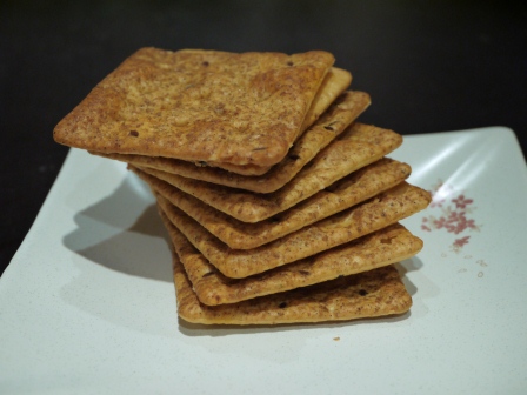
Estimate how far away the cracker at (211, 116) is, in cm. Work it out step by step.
Edge pixels: (59, 121), (302, 126)
Real span ≈ 6.3 cm
Span in pixels = √((302 - 59)² + (126 - 121)²) = 243 px
Focal length ≈ 820 px
Distance = focal length × real span / span in pixels = 820 × 6.3 / 243 = 21.3 cm
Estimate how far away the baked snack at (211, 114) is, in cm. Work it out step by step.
Edge pixels: (53, 128), (299, 134)
Real span ≈ 6.4 cm
Span in pixels = √((299 - 53)² + (134 - 128)²) = 246 px
Distance = focal length × real span / span in pixels = 820 × 6.4 / 246 = 21.3 cm
